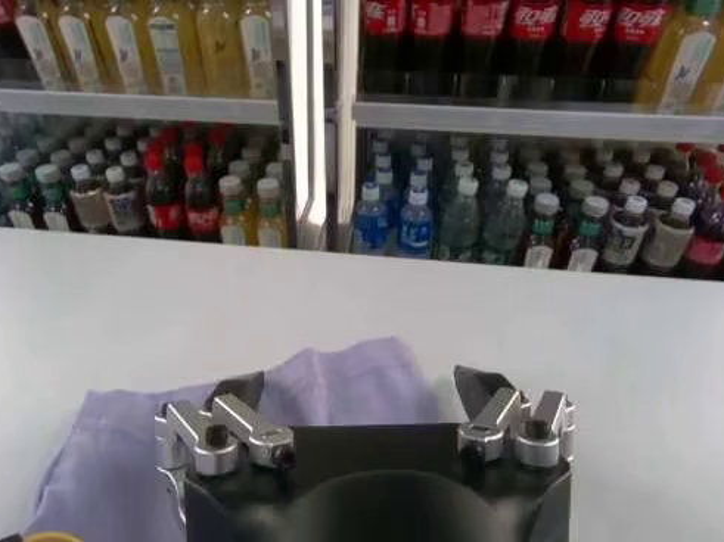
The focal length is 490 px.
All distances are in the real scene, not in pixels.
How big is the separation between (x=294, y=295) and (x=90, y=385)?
4.20 inches

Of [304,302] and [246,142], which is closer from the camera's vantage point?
[304,302]

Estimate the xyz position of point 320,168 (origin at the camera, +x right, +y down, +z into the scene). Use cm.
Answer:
(-6.2, -15.3, 73.0)

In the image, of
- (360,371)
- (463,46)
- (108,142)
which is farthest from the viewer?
(108,142)

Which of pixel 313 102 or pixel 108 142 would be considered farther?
pixel 108 142

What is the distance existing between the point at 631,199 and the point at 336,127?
19.73 inches

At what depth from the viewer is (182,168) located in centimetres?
90.5

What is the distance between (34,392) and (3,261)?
0.394ft

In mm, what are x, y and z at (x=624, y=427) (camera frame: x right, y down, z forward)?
(110, 66, 205)

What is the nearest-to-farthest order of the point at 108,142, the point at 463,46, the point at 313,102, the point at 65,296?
the point at 65,296 → the point at 313,102 → the point at 463,46 → the point at 108,142

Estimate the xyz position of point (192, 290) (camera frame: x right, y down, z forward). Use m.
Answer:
(-0.094, 0.011, 0.269)

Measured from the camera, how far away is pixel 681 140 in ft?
2.408

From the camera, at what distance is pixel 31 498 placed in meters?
0.172

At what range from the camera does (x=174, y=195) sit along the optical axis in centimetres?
89.4

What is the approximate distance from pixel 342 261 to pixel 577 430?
152mm

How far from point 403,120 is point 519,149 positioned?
0.334 meters

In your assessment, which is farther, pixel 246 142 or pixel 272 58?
pixel 246 142

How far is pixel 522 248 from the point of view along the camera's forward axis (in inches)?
35.11

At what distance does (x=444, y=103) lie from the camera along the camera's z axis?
2.453 ft

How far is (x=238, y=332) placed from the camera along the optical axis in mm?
243

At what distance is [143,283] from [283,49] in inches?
18.45

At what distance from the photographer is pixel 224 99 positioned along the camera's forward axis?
29.93 inches

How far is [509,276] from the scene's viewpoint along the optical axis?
0.286 meters
